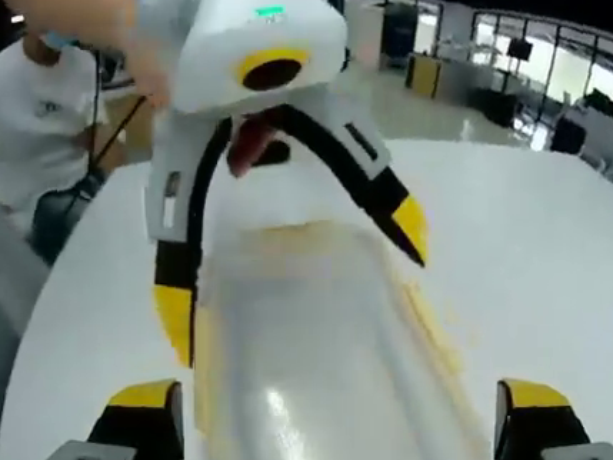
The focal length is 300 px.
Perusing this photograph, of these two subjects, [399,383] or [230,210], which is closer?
[399,383]

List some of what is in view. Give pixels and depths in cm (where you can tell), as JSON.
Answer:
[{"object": "white shirt", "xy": [17, 119]}, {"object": "container", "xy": [317, 419], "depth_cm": 16.2}]

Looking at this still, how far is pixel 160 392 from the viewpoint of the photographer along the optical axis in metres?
0.084

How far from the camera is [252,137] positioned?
0.533 ft

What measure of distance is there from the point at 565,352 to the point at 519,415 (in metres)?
0.202

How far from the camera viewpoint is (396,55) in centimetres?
461.9

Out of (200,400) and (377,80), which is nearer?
(200,400)

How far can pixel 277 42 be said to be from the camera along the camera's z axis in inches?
3.20

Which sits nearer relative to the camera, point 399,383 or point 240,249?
point 399,383

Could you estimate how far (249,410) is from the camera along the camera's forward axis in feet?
0.545

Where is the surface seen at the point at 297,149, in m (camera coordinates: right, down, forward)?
(-0.016, -0.136, 0.499)

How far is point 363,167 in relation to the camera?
0.158 meters

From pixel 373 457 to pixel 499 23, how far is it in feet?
19.268

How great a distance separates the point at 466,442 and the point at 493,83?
5002mm

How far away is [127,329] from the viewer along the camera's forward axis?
0.694 ft

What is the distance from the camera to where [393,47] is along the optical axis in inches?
179.76

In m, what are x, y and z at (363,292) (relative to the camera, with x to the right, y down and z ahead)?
(0.048, 0.053, 0.249)

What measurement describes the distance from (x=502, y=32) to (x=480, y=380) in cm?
570.8
